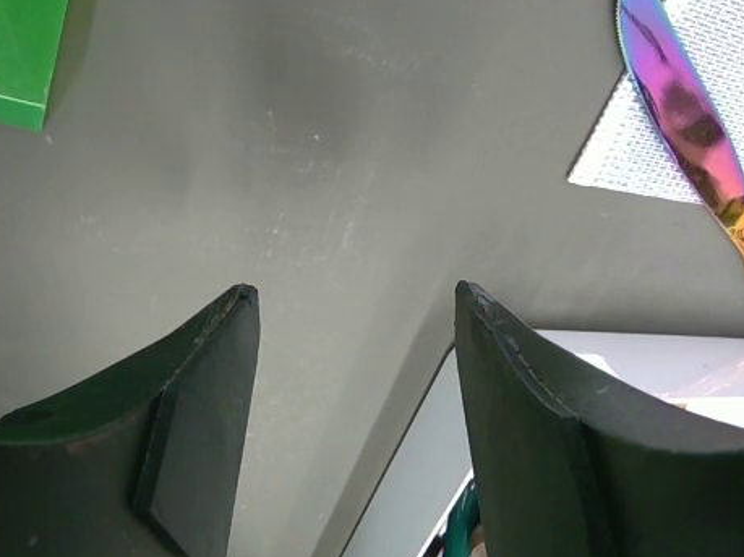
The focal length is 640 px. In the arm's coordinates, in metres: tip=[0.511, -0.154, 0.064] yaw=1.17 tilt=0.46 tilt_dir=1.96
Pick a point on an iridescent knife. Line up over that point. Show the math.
Iridescent knife: pixel (671, 89)
Spot straight below the gripper: (309, 214)
Error right in the image ≈ 0.114 m
Error up in the image ≈ 0.026 m
Image right, in the arm's axes = (cos(yaw), sin(yaw)) = (cos(1.17), sin(1.17)) = (0.390, 0.921)
Image up, in the arm's axes = (-sin(yaw), cos(yaw)) = (-0.921, 0.390)
Move = error right × image right + error up × image up = 0.114 × (0.390, 0.921) + 0.026 × (-0.921, 0.390) = (0.021, 0.115) m
Target = tip + move = (0.511, -0.154) + (0.021, 0.115) = (0.532, -0.039) m
Distance to move = √(0.021² + 0.115²) = 0.117 m
Lined up before the move (within 0.02 m)? 0.117 ≥ 0.02, so no
